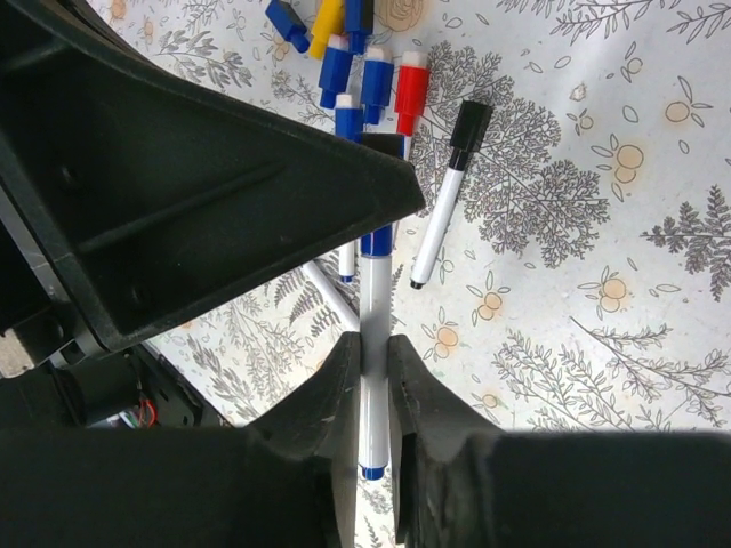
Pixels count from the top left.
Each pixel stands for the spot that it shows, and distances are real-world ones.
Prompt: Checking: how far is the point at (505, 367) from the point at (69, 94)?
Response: The distance is about 230 mm.

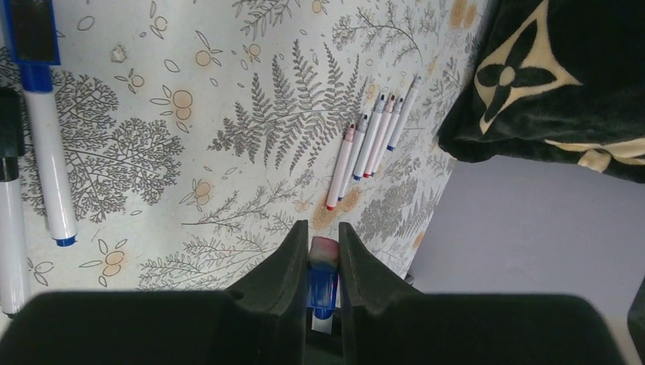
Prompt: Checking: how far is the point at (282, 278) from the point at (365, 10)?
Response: The distance is about 240 mm.

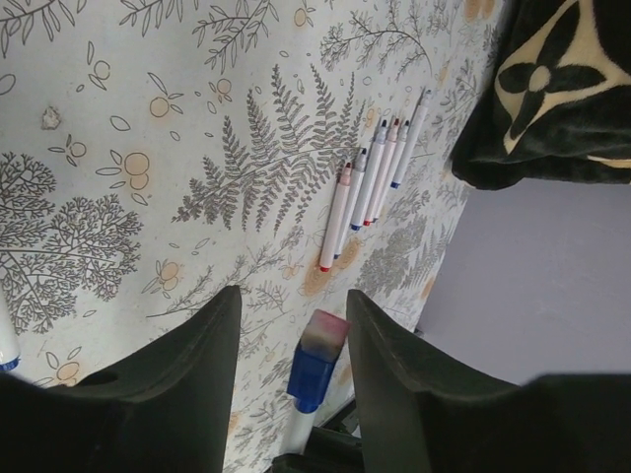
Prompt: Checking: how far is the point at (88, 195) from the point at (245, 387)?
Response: The distance is about 210 mm.

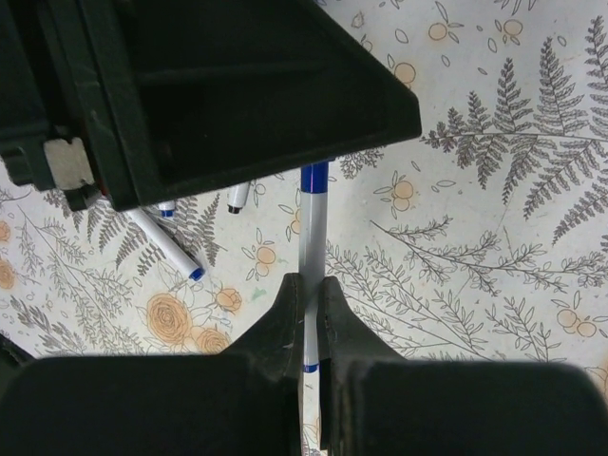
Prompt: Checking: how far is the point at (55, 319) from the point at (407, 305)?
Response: The distance is about 292 mm.

